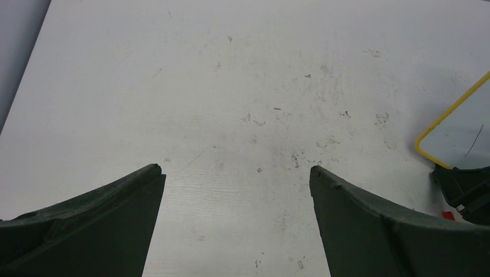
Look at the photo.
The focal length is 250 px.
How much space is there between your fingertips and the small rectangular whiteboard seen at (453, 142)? Around 40.4 cm.
